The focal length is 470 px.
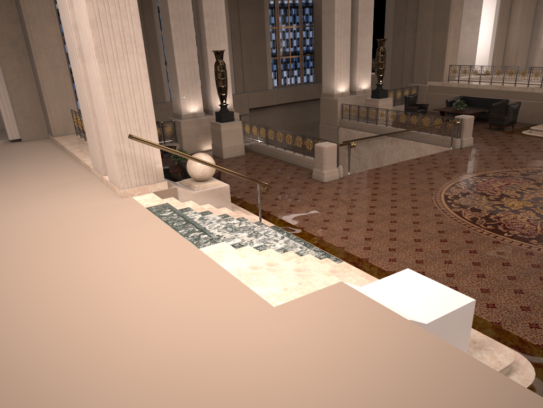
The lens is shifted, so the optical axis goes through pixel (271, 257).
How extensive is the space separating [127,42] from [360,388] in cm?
570

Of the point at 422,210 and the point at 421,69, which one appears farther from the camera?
the point at 421,69

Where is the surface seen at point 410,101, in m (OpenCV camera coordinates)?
(5.13, -5.74, 17.22)

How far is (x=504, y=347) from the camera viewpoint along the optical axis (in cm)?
471

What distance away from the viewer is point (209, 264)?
490cm

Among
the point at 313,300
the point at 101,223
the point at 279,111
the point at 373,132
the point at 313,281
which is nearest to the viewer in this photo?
the point at 313,300

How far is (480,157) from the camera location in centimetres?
1196

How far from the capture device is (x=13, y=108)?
1145 centimetres

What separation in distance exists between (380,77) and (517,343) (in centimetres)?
1275

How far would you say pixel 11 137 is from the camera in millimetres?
11682

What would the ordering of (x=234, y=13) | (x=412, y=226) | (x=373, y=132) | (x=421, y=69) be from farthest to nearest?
1. (x=234, y=13)
2. (x=421, y=69)
3. (x=373, y=132)
4. (x=412, y=226)

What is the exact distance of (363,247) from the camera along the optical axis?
740 cm

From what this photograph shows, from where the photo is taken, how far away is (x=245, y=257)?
500 centimetres

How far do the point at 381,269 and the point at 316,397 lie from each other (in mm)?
3935

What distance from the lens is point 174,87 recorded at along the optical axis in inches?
540

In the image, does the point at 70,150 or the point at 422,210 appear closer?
the point at 422,210

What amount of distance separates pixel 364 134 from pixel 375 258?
978 centimetres

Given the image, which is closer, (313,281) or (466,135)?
(313,281)

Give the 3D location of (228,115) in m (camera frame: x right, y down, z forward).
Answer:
(-1.19, -3.95, 13.02)

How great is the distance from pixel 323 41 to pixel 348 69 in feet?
4.22

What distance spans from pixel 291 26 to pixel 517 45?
10.2 metres

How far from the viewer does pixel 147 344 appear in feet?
12.0

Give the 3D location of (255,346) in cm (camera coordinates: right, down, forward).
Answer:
(-12, 67, 357)
